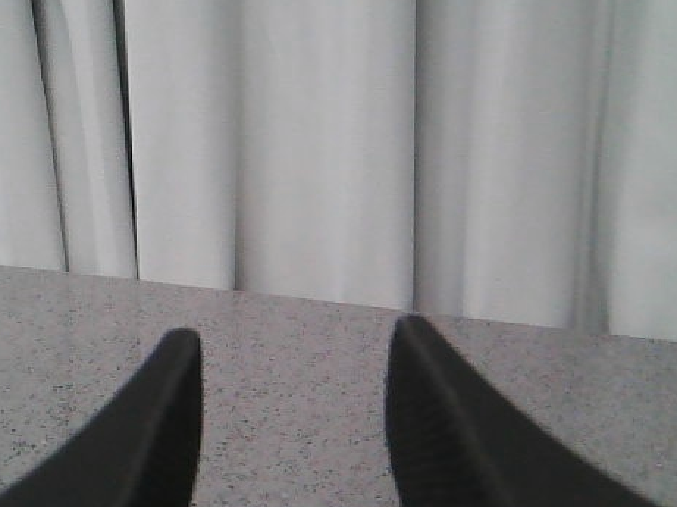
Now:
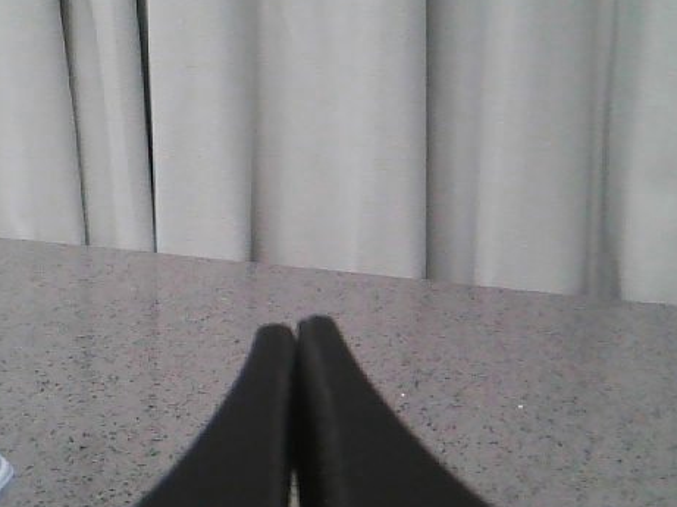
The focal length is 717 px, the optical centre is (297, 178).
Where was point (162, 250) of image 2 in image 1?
[144, 277]
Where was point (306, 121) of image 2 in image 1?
[291, 147]
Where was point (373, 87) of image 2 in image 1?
[360, 117]
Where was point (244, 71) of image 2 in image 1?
[227, 97]
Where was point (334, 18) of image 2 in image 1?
[319, 44]
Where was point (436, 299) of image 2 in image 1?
hidden
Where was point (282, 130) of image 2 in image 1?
[267, 155]
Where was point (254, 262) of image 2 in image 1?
[239, 290]
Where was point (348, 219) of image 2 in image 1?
[334, 248]
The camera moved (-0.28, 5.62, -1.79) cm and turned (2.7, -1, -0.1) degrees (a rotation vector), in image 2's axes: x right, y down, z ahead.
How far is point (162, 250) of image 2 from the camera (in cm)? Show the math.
Match in image 1: (144, 277)
Lens distortion: small
Corrected for the turn = (144, 277) rotated by (-2.7, 1, 0.1) degrees = (156, 311)
Shift in y = 311 − 250 = 61 px
Pixels from centre = 311 − 178 = 133 px
Depth = (focal length × move down − pixels from centre × move ahead) ÷ shift = (717 × 5.62 − 133 × (-1.79)) ÷ 61 = (4029.54 − (-238.07)) ÷ 61 = 4267.61 ÷ 61 = 70.0 cm
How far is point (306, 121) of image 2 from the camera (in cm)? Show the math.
Match in image 1: (291, 147)
Lens distortion: small
Corrected for the turn = (291, 147) rotated by (-2.7, 1, 0.1) degrees = (304, 181)
Shift in y = 181 − 121 = 60 px
Pixels from centre = 181 − 178 = 3 px
Depth = (focal length × move down − pixels from centre × move ahead) ÷ shift = (717 × 5.62 − 3 × (-1.79)) ÷ 60 = (4029.54 − (-5.37)) ÷ 60 = 4034.91 ÷ 60 = 67.2 cm
